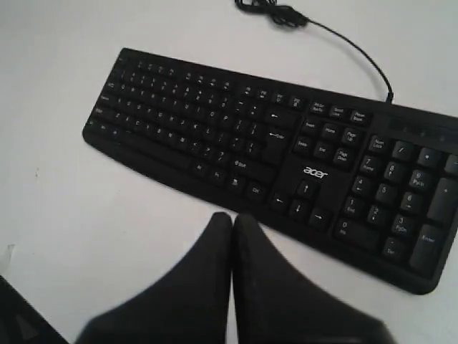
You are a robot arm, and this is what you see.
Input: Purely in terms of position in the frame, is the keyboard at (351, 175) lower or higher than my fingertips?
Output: Higher.
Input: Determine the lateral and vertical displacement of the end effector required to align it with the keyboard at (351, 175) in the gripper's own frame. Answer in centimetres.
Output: 10.5 centimetres to the right, then 4.6 centimetres down.
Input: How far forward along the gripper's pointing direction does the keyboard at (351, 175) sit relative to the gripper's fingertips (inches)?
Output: 6.9 inches.
